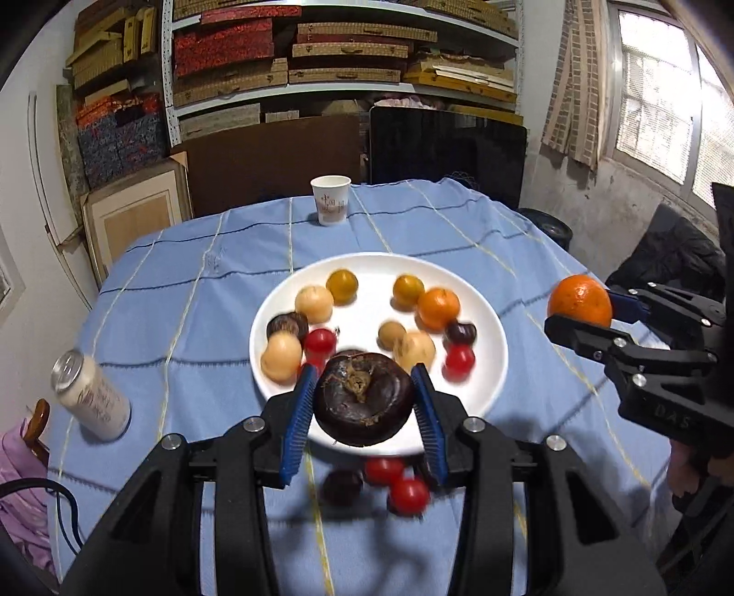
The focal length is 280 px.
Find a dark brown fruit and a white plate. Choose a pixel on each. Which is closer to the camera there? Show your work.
Dark brown fruit: at (363, 404), depth ≈ 9.8 cm
White plate: at (496, 362), depth ≈ 24.6 cm
Depths: 9.8 < 24.6
Closer to the camera: dark brown fruit
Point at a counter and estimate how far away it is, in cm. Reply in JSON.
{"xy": [184, 284], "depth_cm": 37.6}
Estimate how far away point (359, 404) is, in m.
0.099
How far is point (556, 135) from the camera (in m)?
1.069
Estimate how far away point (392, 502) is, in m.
0.164
